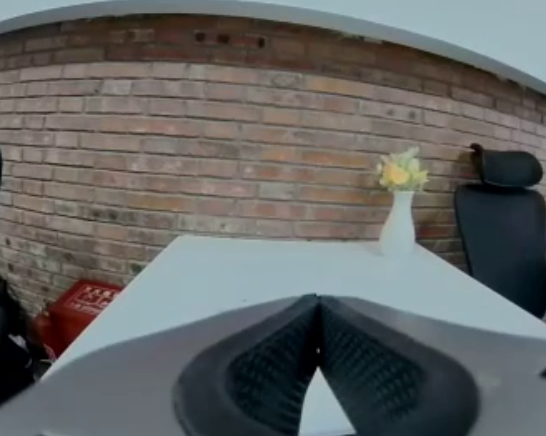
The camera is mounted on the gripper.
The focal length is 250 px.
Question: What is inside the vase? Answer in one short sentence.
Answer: A bunch of flowers is in the vase.

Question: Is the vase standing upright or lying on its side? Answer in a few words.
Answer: Standing upright

Question: i need the depth for the vase at (x=397, y=218)
(in cm)
Answer: 67.0

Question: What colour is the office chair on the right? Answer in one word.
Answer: Black

